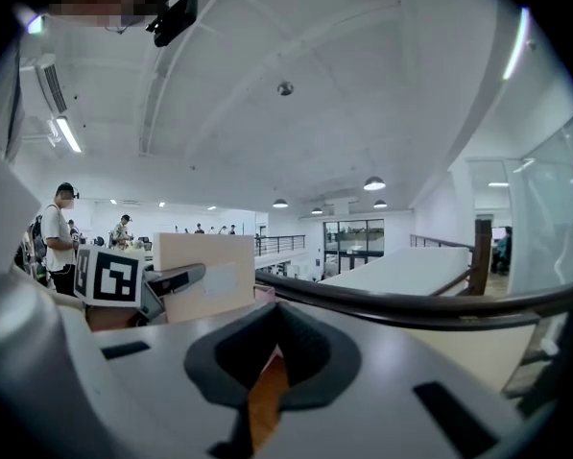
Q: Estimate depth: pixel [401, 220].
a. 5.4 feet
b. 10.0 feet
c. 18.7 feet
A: c
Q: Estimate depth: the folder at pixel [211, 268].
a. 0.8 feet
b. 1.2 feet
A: a
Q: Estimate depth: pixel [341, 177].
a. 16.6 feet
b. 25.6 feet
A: a
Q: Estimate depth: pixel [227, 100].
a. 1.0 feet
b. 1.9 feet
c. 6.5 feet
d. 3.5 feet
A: c
